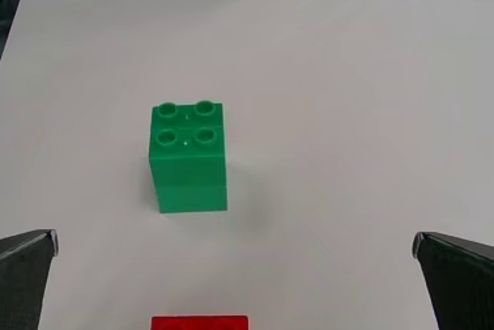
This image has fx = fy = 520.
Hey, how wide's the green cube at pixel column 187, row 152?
1.1 inches
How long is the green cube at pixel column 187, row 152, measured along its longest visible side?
1.8 inches
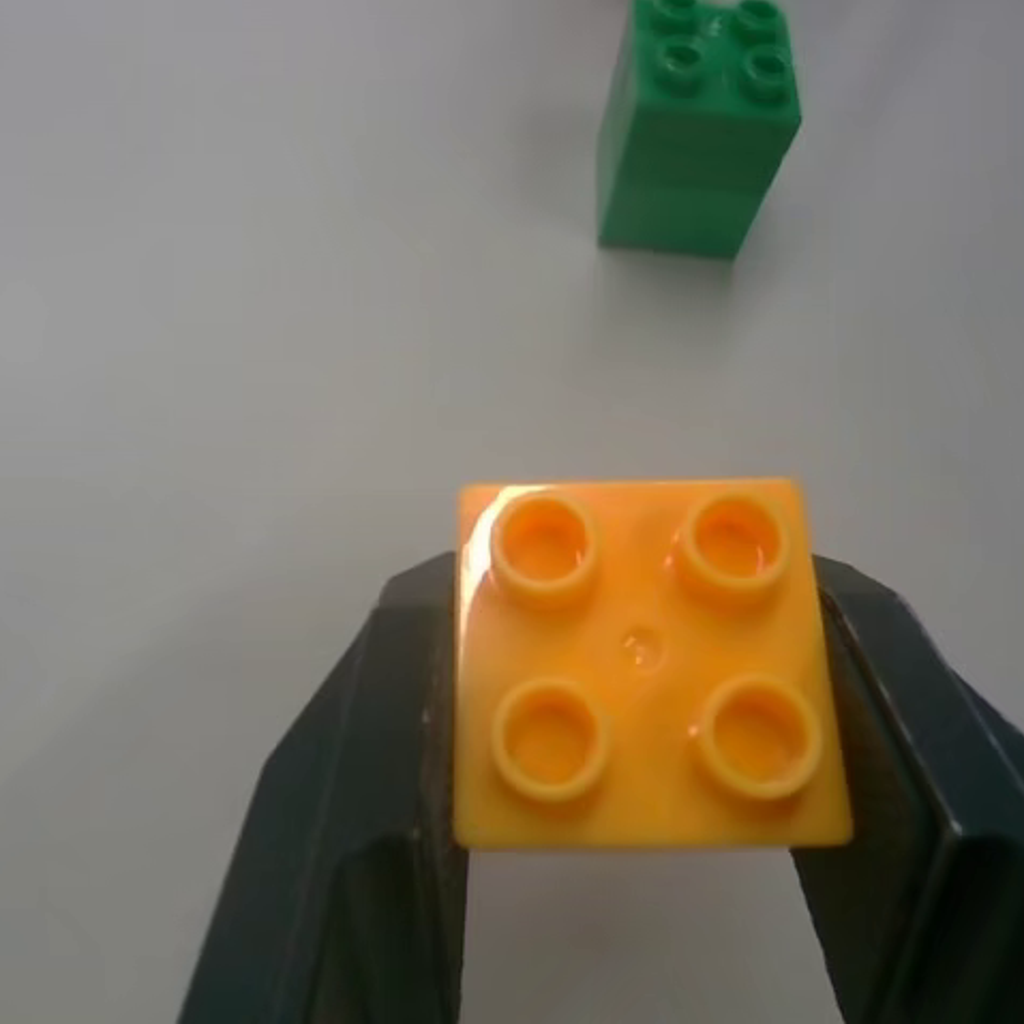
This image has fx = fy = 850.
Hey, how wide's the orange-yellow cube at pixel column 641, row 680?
1.3 inches
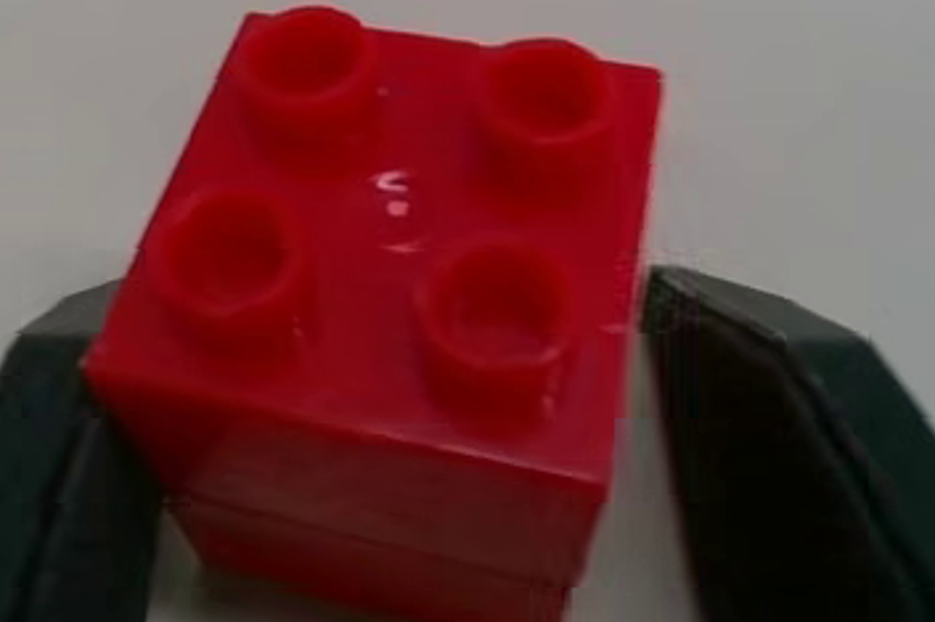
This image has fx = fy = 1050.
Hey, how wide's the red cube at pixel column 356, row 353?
1.3 inches
